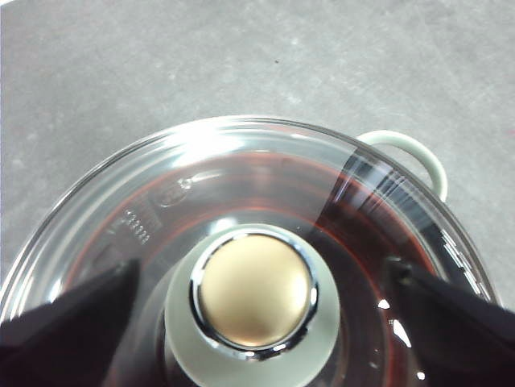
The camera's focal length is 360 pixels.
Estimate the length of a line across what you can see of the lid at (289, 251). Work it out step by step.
Physical size ≈ 24.4 cm
Edge pixels: (21, 251), (475, 251)
Apparent size = 475 - 21 = 454 px
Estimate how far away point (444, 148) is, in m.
0.392
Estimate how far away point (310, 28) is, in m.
0.465
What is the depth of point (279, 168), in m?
0.233
